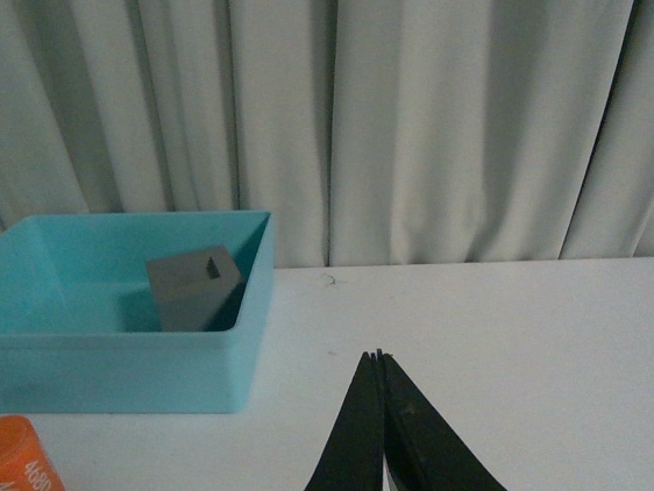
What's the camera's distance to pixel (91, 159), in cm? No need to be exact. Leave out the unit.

58

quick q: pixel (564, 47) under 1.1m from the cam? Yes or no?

Yes

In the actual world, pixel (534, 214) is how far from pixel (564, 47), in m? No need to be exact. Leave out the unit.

0.21

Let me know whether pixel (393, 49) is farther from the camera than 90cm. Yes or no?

No

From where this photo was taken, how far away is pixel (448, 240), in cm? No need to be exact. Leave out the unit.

64

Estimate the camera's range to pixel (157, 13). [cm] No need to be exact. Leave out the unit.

48

